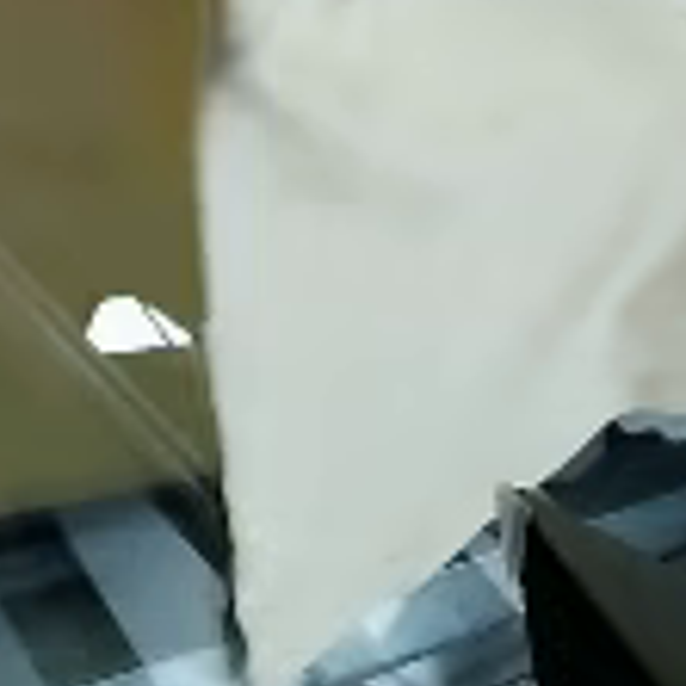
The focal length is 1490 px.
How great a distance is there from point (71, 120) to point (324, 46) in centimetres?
5.2

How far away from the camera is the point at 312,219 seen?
28.2 cm

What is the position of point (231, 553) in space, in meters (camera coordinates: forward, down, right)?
(0.340, 0.048, -0.025)

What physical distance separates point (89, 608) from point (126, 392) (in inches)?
2.30

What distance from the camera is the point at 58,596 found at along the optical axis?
30.1 centimetres

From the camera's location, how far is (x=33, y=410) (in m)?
0.264

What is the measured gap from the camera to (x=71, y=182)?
0.239 meters

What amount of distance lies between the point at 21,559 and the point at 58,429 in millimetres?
32

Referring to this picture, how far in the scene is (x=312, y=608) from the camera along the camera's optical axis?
38.5cm

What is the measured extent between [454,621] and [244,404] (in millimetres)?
181

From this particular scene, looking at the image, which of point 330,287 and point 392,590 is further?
point 392,590

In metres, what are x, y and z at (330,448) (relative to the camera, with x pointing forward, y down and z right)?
(0.339, 0.024, -0.003)

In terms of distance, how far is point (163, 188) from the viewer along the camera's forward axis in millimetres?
255

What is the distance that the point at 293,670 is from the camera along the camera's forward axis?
40.4 cm

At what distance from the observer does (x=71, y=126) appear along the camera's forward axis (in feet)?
0.763

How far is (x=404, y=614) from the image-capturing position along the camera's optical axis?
1.410ft

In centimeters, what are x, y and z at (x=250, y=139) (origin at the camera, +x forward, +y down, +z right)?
(25.8, -3.6, -1.6)

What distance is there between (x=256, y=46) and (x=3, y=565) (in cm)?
11.2

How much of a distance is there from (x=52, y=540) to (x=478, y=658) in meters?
0.244
